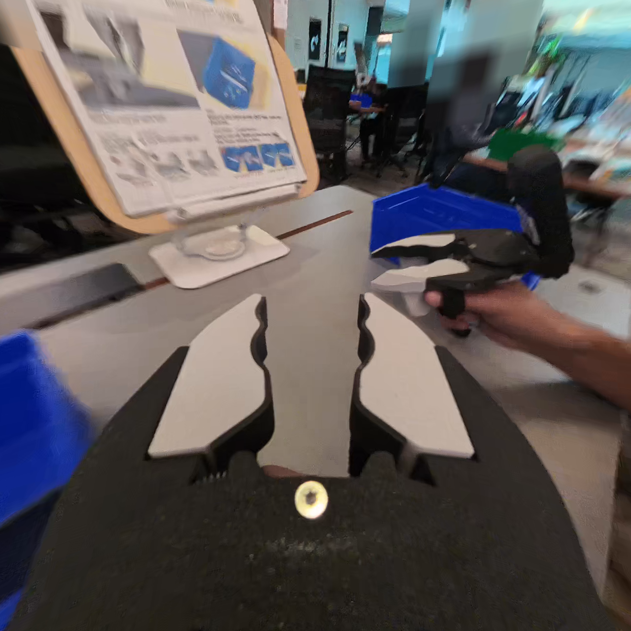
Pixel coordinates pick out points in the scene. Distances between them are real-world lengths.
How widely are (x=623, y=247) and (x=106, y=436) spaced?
3689mm

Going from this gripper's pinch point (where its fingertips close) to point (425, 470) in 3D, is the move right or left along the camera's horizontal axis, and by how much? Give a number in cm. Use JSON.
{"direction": "right", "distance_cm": 2.6}

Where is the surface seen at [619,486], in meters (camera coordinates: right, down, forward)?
(0.314, 0.177, 0.274)

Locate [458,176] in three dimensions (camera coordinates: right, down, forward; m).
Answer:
(0.978, -0.951, 1.809)

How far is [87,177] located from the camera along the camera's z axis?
287 mm

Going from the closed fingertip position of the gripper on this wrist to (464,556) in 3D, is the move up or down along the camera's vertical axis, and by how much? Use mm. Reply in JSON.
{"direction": "down", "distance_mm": 48}

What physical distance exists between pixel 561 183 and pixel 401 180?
149.10 inches

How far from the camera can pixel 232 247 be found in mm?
517

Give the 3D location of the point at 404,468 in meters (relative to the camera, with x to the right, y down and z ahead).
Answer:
(0.022, 0.038, 0.065)

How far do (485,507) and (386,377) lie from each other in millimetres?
36

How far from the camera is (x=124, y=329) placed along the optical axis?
36.1 cm

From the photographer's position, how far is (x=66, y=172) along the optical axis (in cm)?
121.1

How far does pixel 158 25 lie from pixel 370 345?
18.22 inches

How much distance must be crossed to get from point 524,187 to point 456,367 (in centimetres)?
21.7

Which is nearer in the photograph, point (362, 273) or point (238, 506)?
point (238, 506)

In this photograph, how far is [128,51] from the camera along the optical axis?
0.974ft

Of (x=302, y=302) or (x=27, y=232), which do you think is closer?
(x=302, y=302)

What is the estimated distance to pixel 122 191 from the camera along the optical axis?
0.305 meters

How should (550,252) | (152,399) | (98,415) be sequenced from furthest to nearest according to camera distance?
1. (98,415)
2. (550,252)
3. (152,399)

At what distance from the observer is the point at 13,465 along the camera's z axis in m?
0.235

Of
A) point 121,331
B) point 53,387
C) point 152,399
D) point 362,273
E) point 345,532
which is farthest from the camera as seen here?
point 362,273

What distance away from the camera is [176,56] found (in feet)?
1.070

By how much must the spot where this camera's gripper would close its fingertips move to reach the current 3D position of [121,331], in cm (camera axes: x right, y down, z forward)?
(-26.1, 3.1, 21.4)

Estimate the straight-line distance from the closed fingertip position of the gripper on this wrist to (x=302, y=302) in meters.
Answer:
0.284

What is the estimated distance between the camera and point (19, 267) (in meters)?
1.605

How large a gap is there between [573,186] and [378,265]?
1387 millimetres
